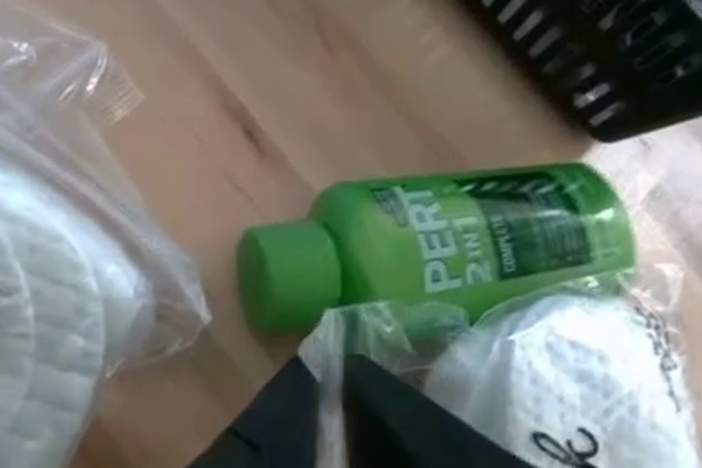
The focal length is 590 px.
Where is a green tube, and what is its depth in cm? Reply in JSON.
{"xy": [469, 239], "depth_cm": 12.6}
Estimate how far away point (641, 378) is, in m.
0.121
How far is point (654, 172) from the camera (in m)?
0.192
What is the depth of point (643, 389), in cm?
12.0
